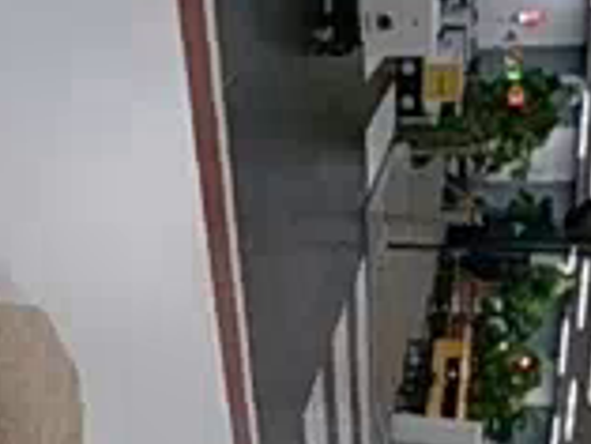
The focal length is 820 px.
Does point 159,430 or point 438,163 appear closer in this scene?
point 159,430

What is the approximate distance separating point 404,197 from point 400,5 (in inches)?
166.34

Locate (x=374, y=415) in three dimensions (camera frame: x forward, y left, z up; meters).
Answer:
(7.576, -0.743, -1.833)

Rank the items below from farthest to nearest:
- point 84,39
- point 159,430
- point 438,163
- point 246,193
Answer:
point 438,163, point 246,193, point 159,430, point 84,39

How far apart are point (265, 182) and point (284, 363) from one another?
102.6 centimetres

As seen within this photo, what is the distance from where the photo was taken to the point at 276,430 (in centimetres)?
423.8

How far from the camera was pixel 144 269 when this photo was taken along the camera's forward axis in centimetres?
55.8

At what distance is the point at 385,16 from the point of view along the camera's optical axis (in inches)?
187.46

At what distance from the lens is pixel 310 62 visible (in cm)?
485.1

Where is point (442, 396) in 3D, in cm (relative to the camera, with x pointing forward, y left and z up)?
(872.7, -158.3, -190.1)

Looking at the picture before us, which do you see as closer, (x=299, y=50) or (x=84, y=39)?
(x=84, y=39)

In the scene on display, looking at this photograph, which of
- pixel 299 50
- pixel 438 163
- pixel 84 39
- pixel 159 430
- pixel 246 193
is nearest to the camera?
pixel 84 39

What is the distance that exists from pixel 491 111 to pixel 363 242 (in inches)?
120.88

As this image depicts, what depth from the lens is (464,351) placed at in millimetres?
9367

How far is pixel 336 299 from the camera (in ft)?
19.128

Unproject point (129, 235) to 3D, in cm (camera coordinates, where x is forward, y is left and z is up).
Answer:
(53.6, 10.9, -0.9)

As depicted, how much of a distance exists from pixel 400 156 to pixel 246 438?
555.2cm

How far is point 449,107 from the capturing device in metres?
9.147

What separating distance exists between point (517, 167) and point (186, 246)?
8933 mm

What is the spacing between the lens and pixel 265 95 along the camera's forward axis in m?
3.932

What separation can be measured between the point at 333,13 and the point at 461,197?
16.953 ft

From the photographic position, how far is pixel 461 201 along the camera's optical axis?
32.554ft

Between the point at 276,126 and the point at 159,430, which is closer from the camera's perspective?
the point at 159,430
